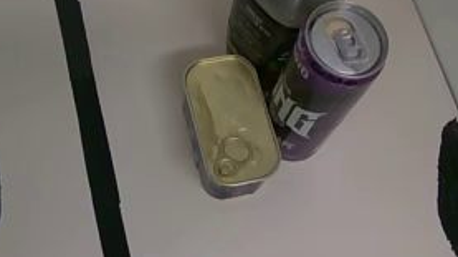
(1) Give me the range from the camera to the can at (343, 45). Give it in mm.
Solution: Maybe 401 millimetres.
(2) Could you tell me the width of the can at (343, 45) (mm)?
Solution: My estimate is 50 millimetres.
